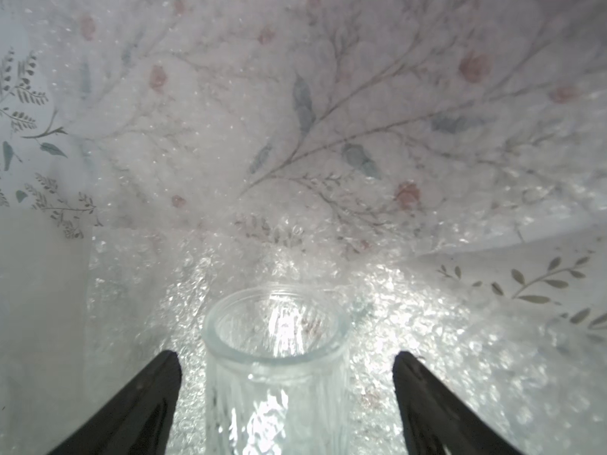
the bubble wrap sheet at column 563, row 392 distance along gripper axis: 0.7 centimetres
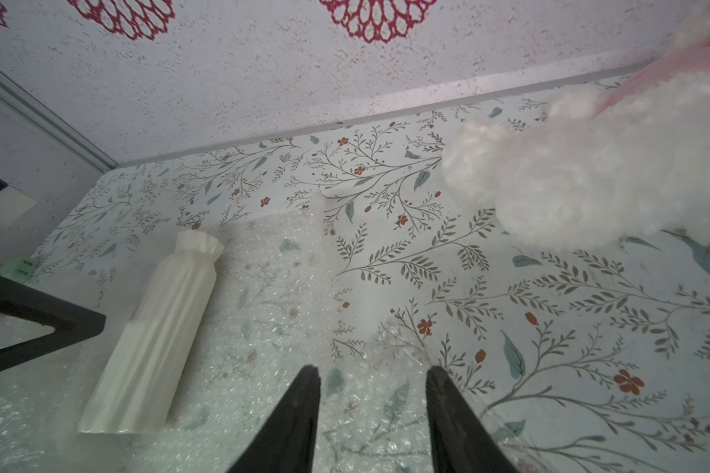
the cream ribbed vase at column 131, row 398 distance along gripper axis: 9.0 centimetres
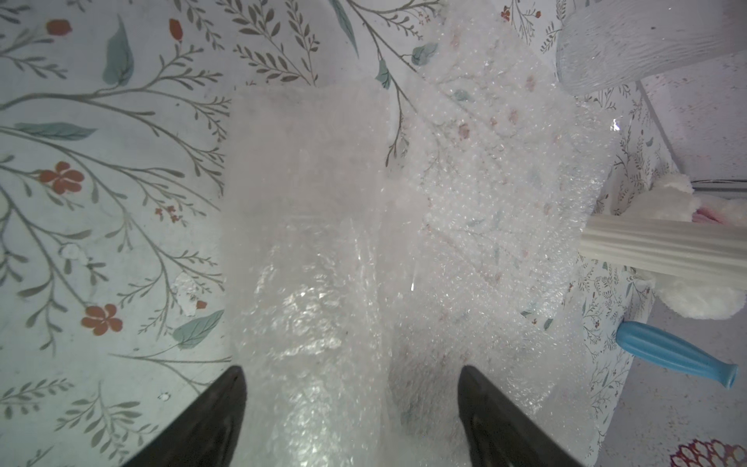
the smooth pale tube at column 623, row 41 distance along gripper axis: 24.2 centimetres
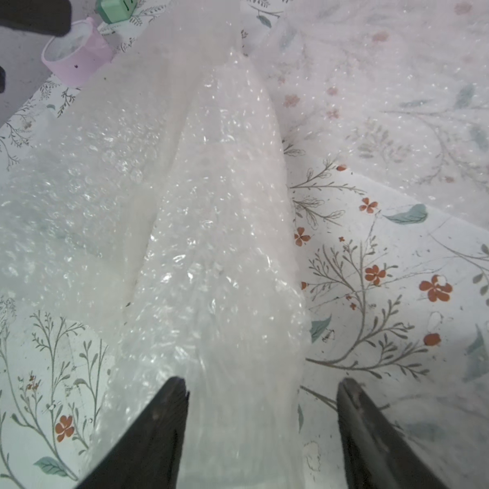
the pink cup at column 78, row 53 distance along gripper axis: 35.3 centimetres
